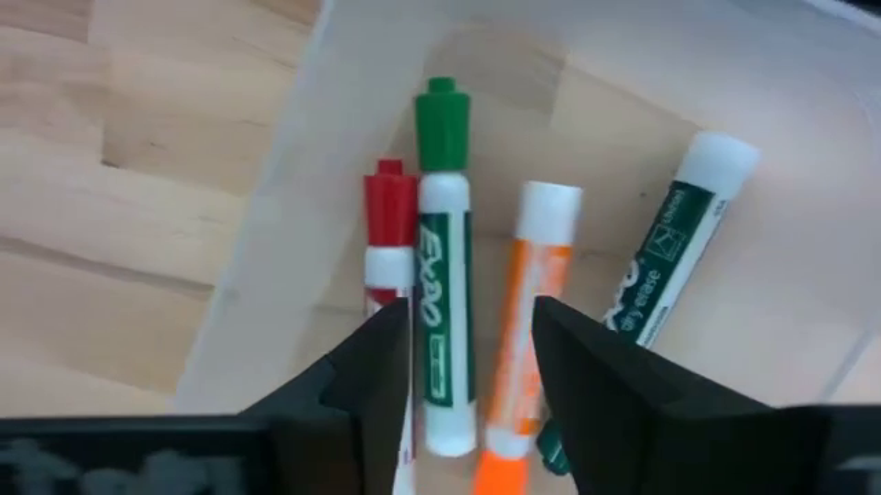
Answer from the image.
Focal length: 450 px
1. To correct an aim that landed on the orange marker at (x=552, y=200) when the green marker at (x=720, y=160) was the target, which way in the image should it move, right or left?
right
2. Sliding the green marker at (x=720, y=160) straight sideways out of the frame, which way is the shorter trip, left or right?
right
